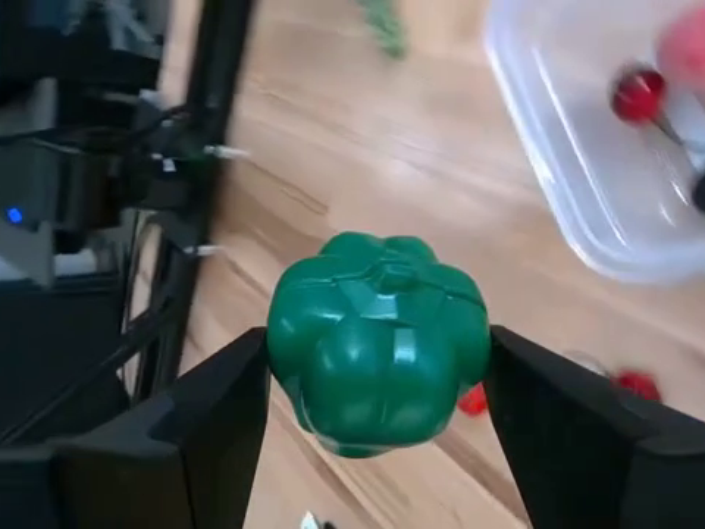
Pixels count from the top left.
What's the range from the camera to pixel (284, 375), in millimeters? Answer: About 95 millimeters
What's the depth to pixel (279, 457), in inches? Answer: About 16.9 inches
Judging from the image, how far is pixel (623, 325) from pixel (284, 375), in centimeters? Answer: About 19.4 centimeters
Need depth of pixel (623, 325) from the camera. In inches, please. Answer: About 9.0 inches
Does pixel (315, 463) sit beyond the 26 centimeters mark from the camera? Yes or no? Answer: Yes
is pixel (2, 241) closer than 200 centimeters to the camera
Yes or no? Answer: Yes
